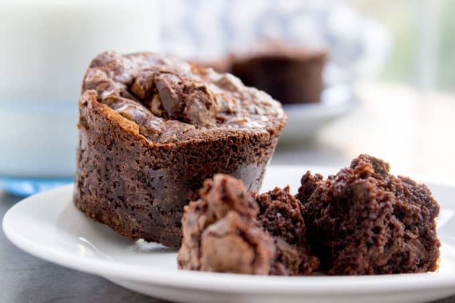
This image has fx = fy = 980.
From the viewpoint of this photo, the broken brownie piece located at (370, 220) is 297mm away.
The distance from the camera to the surface at (229, 220) comes out to 266mm.
Looking at the brownie crumb located at (244, 232) and the chocolate brownie muffin located at (164, 140), the one further back is the chocolate brownie muffin.
Comparing the surface at (181, 173) with the surface at (79, 8), the object at greater depth is the surface at (79, 8).
